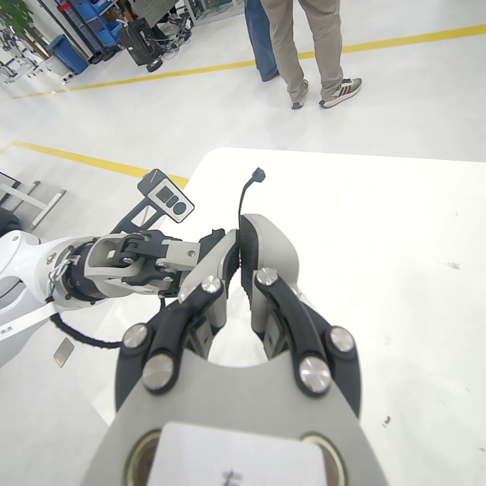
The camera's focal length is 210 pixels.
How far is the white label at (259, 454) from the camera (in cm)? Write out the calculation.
Physical size ≈ 3.6 cm
Edges: (156, 454), (321, 454)
Apparent size = 321 - 156 = 165 px
Depth = focal length · physical size / apparent size = 210 · 3.6 / 165 = 4.6 cm
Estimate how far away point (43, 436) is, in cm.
108.1
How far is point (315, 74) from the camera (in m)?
1.78
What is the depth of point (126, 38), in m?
2.99
